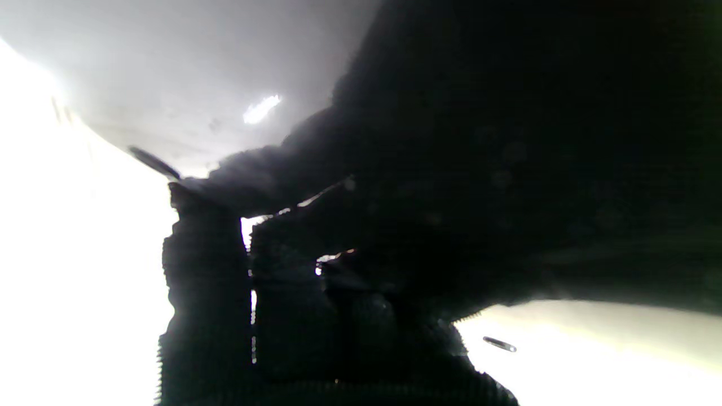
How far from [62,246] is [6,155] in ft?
0.18

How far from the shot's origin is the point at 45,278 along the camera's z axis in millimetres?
152

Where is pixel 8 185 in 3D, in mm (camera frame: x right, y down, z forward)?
(-141, -8, 121)

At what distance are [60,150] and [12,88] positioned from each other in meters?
0.03

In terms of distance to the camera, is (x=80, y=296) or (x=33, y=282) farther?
(x=80, y=296)

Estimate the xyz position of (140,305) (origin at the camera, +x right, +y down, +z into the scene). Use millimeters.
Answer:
(-156, 72, 217)

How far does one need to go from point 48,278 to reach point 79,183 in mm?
57

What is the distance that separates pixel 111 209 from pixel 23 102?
0.07m

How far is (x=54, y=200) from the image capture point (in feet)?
0.45

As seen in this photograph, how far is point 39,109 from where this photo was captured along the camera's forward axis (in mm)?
115

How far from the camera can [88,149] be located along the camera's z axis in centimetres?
13.5

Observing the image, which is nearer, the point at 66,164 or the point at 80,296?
the point at 66,164

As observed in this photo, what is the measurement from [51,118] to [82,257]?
0.265 ft

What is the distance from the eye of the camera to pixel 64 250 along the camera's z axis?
0.15 m

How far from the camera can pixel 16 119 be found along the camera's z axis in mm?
111

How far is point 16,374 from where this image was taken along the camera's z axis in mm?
169

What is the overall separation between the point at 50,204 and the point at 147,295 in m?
0.10

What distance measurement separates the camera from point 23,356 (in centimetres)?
16.7

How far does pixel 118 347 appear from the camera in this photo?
0.22 meters

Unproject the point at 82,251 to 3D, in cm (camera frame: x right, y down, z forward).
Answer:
(-14.6, 2.5, 16.1)
